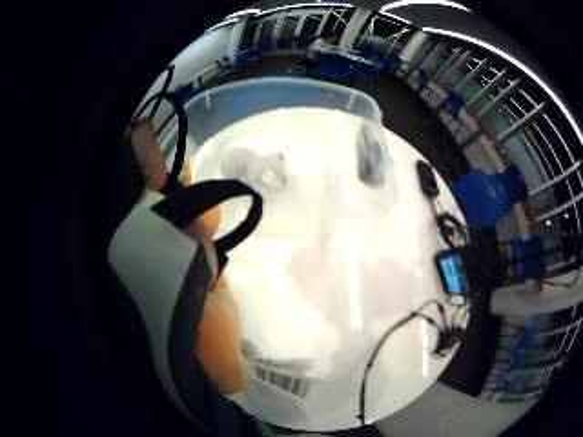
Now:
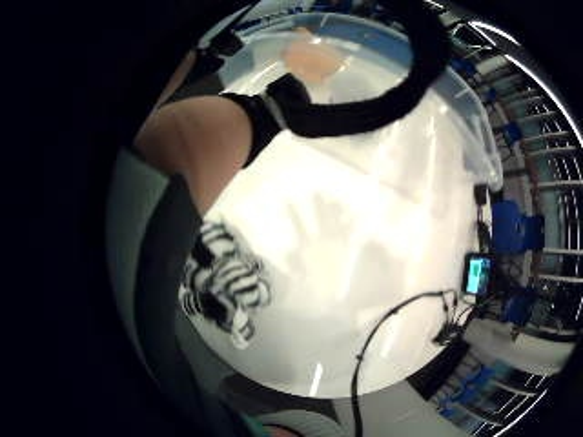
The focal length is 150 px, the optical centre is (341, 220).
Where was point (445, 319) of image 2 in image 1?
[437, 330]
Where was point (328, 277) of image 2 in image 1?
[280, 333]
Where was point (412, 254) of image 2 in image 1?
[355, 291]
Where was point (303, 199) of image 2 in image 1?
[240, 278]
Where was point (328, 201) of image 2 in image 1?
[257, 273]
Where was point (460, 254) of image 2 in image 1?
[425, 262]
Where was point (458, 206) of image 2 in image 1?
[403, 215]
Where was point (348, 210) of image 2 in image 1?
[275, 276]
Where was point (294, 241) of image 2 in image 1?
[245, 311]
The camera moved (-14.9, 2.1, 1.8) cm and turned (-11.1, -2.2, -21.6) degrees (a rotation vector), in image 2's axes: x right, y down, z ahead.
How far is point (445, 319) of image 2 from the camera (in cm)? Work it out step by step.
In image 1: (437, 330)
Lens distortion: too large to triangulate
Depth ≈ 29.7 cm
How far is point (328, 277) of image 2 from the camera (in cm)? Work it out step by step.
In image 1: (280, 333)
Lens distortion: too large to triangulate
Depth ≈ 23.2 cm
